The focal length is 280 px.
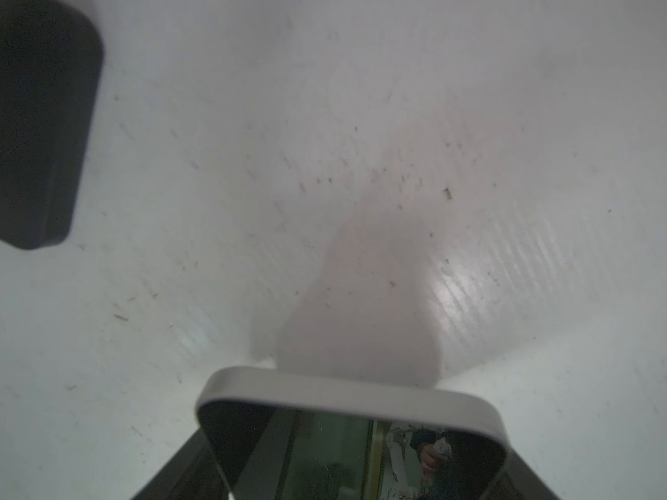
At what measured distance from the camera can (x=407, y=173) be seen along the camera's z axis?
0.087 metres

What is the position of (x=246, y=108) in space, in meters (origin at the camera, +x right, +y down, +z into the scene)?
(-0.025, -0.039, 0.085)

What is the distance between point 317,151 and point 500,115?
2.12 inches

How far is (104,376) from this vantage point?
0.108 meters

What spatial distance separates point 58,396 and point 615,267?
0.210m

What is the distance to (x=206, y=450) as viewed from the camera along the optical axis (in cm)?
6.7

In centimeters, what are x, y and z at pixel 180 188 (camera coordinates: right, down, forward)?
(-4.8, -1.8, 9.1)

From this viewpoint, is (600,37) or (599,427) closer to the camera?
(600,37)

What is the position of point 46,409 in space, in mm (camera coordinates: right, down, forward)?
(-116, 61, 113)

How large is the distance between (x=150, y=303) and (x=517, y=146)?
0.427 ft

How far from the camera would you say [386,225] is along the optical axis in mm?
90

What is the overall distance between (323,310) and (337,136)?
0.054 metres

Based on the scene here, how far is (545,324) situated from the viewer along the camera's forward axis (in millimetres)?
95

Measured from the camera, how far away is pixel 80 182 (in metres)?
0.091

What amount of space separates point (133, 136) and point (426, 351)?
117 mm

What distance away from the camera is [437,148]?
0.084 metres

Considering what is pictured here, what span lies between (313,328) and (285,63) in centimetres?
7.9

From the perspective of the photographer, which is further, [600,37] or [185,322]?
[185,322]

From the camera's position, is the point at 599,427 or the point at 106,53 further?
the point at 599,427

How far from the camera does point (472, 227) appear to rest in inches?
3.51

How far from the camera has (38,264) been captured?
0.098 metres
